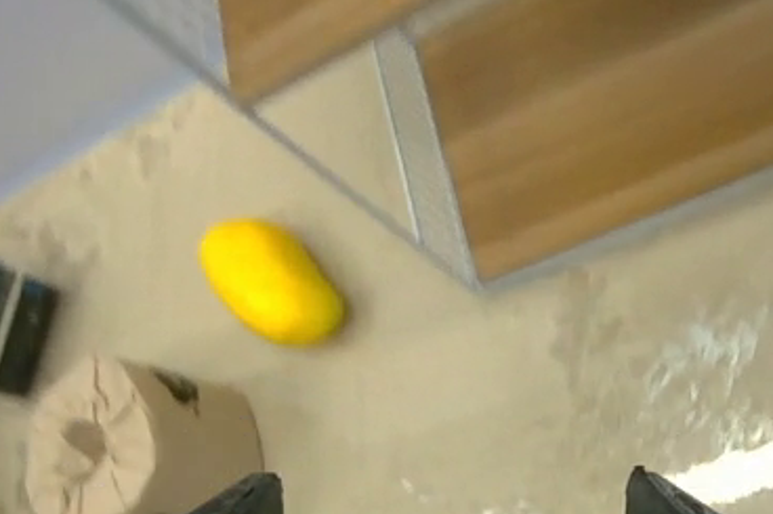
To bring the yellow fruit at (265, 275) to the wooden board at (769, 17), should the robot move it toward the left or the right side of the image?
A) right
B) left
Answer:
A)
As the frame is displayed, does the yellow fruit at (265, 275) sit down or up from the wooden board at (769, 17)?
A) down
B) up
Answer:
A)
